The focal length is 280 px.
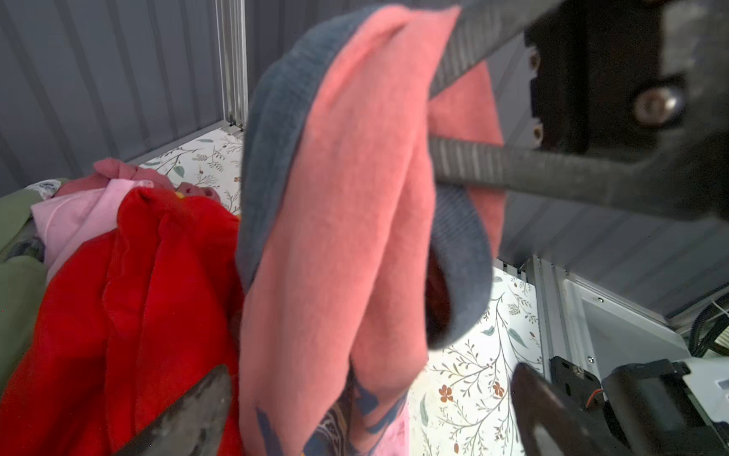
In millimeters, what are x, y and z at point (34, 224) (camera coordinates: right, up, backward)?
(-349, 4, -306)

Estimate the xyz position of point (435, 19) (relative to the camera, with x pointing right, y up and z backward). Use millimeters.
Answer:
(15, 42, -59)

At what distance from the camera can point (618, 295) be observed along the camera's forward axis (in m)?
0.561

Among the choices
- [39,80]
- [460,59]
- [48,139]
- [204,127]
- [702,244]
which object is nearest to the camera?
[460,59]

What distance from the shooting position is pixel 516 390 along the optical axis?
89 millimetres

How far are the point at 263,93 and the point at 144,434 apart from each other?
0.082m

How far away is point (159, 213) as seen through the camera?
0.681 ft

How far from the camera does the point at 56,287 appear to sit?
0.188 meters

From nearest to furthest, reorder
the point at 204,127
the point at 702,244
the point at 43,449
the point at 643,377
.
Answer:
the point at 43,449, the point at 643,377, the point at 702,244, the point at 204,127

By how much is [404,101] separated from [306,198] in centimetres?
3.0

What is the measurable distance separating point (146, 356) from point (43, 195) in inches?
13.12

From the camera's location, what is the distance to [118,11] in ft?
1.286

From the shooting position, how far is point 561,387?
1.271ft

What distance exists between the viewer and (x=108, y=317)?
0.582 feet

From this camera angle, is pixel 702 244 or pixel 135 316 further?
pixel 702 244

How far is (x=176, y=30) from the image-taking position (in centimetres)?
47.5

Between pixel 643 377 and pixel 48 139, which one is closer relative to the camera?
pixel 643 377

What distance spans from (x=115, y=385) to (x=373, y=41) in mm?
217

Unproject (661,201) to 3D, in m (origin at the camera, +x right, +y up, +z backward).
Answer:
(0.066, 0.006, -0.061)

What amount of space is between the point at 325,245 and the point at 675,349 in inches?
29.27

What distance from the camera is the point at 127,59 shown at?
0.429 meters

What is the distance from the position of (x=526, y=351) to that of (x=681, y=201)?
0.439m
